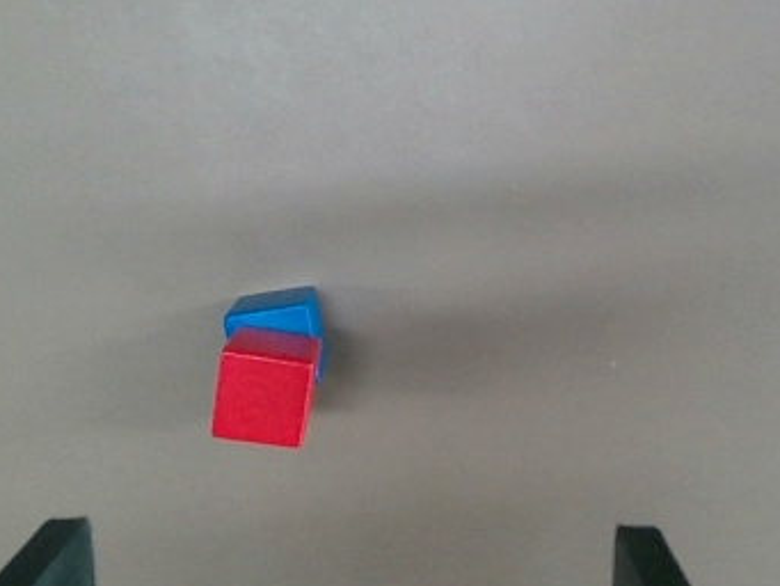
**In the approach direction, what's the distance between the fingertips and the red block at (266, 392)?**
About 29.7 cm.

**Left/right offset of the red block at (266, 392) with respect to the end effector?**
Approximately 6.7 cm to the left.

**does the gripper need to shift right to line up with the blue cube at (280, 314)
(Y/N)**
N

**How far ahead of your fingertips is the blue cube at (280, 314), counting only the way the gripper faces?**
Roughly 35.1 cm.

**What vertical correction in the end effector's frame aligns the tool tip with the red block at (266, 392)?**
For the arm to point straight at the red block at (266, 392), its up/down shift in the tool frame is 6.5 cm down.

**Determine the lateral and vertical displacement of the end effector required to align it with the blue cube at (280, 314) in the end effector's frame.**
Shift 6.7 cm to the left and 3.6 cm down.

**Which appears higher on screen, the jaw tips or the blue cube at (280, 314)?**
In the photo, the blue cube at (280, 314) appears higher than the jaw tips.

